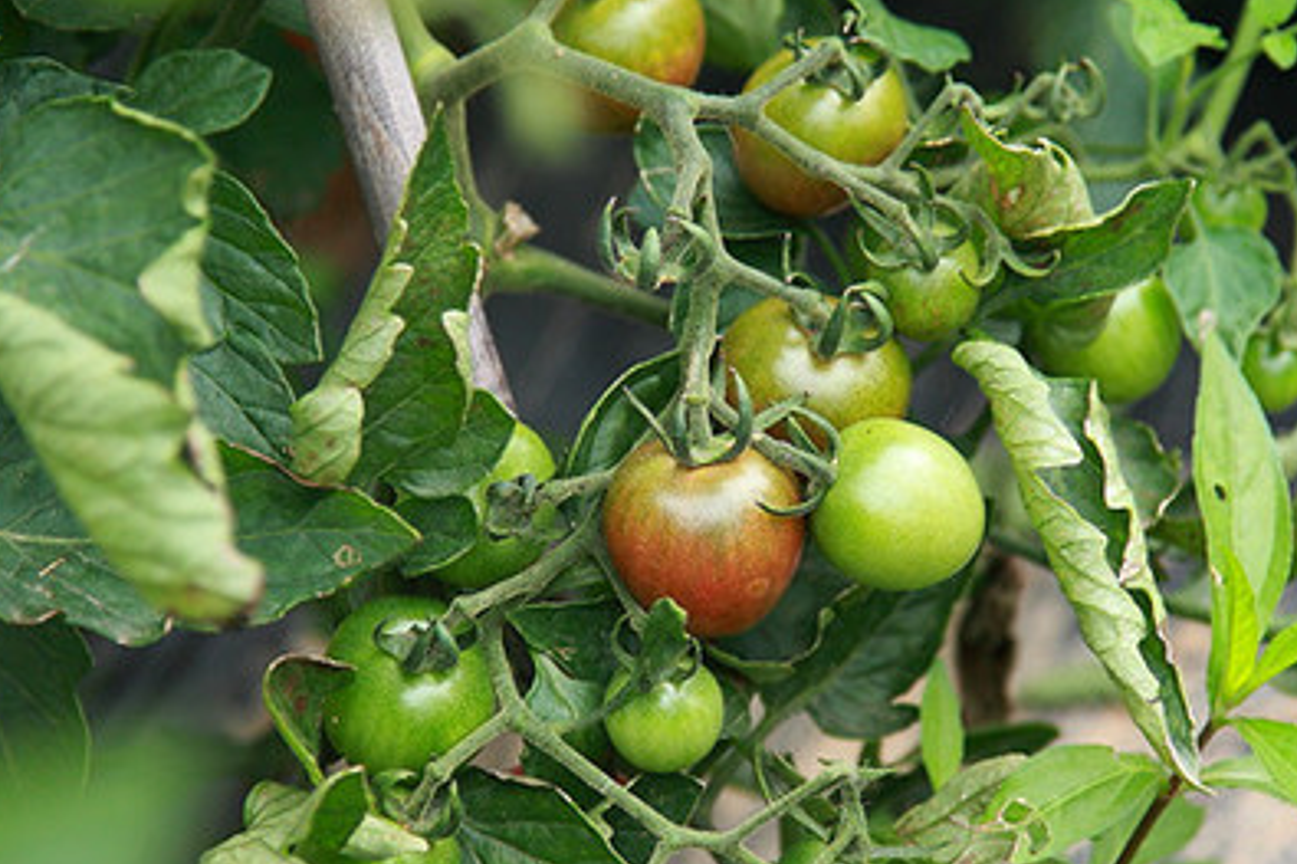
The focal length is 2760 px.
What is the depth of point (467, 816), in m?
0.429
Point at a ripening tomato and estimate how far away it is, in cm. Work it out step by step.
Pixel: (704, 533)
Edge pixels: (605, 491), (792, 573)
Apparent size = sqrt((792 - 605)^2 + (573 - 491)^2) = 204 px
Physical size: about 3.1 cm
Depth = focal length * physical size / apparent size = 2760 * 3.1 / 204 = 41.9 cm
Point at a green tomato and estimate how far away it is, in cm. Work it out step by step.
Pixel: (812, 372)
Edge pixels: (724, 336), (907, 402)
Apparent size = sqrt((907 - 724)^2 + (402 - 336)^2) = 195 px
Physical size: about 3.1 cm
Depth = focal length * physical size / apparent size = 2760 * 3.1 / 195 = 43.9 cm
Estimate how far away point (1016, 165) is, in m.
0.431
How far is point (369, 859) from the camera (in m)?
0.408
